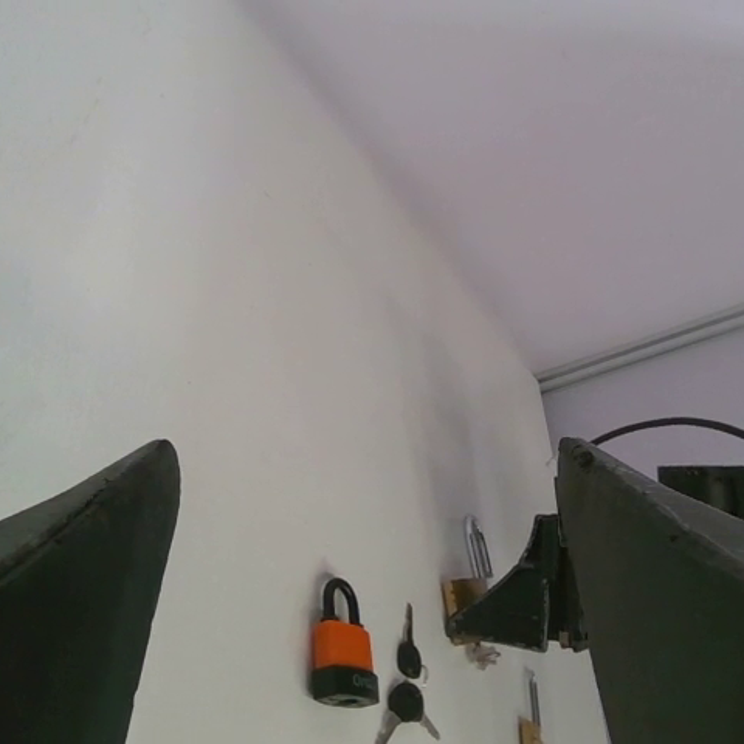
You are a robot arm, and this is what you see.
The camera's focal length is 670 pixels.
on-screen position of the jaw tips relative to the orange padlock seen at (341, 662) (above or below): above
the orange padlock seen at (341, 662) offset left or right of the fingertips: 1.6 cm to the left
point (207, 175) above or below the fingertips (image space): above
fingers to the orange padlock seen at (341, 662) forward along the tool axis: 3.1 cm
